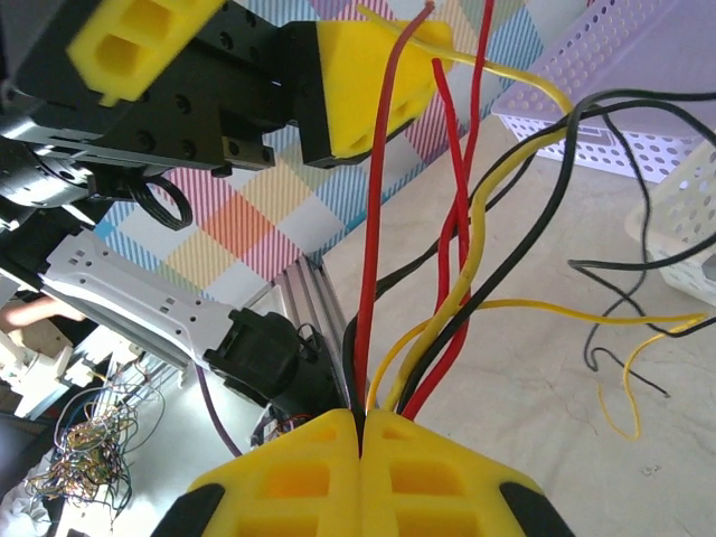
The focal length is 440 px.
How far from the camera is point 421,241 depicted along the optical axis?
59.6 cm

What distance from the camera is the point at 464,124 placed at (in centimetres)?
74.0

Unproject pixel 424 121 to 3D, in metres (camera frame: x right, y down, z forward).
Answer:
(0.118, -0.244, 0.721)

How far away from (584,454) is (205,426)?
51.4 cm

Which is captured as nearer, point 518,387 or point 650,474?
point 650,474

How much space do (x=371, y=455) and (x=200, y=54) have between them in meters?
0.147

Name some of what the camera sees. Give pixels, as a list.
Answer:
- cables (463, 283)

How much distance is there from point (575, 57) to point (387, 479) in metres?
0.619

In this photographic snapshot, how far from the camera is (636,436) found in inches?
11.97

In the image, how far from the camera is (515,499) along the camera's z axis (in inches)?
2.35

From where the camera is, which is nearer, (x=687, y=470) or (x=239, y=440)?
(x=687, y=470)

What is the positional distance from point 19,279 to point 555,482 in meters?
0.498

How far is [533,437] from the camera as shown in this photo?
0.347m

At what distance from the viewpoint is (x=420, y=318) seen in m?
0.508

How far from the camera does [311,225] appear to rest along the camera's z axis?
0.763 metres

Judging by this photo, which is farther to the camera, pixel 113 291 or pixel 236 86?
pixel 113 291

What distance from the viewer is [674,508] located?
269 millimetres

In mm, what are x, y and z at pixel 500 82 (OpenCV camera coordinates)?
(244, -310, 721)
